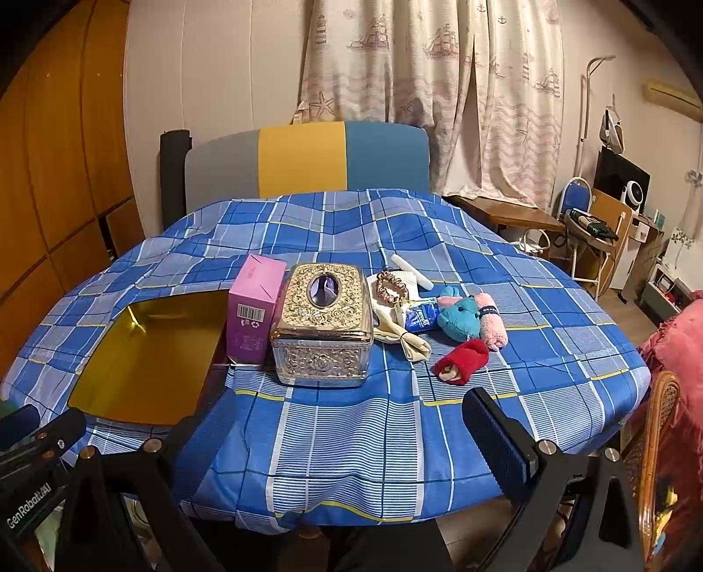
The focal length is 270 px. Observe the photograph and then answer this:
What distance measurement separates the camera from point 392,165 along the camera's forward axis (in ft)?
3.450

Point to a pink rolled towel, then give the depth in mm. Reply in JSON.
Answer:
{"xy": [491, 320], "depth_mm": 418}

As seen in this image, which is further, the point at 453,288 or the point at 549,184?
the point at 549,184

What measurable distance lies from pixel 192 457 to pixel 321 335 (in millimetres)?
231

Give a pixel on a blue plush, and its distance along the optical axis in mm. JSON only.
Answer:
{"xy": [458, 318], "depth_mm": 400}

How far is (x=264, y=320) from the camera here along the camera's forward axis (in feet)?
1.065

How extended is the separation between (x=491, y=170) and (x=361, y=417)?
1445 millimetres

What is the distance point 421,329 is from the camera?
1.423 ft

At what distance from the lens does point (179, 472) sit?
0.192 feet

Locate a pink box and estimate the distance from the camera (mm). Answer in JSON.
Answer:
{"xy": [255, 308], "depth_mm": 313}

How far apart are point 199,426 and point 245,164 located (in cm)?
119.4

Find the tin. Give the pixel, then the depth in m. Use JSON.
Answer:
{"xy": [145, 365], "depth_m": 0.362}

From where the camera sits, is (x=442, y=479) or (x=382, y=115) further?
(x=382, y=115)

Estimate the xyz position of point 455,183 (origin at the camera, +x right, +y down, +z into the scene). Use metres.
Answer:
(0.545, -0.638, 1.212)

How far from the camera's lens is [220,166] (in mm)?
981

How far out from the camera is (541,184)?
116.5 cm

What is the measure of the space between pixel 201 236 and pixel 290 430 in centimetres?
73.8

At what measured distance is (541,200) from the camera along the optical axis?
121.4cm

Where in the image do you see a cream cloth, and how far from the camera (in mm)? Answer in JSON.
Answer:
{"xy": [402, 334], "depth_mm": 388}

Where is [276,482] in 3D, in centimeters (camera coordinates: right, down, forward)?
(-7.5, 17.9, 22.8)

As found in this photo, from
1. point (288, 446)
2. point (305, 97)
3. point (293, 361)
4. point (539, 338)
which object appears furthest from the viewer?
point (305, 97)

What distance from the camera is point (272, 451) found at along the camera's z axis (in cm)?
26.0

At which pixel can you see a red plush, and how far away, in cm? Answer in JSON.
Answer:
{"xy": [463, 360], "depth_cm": 34.7}
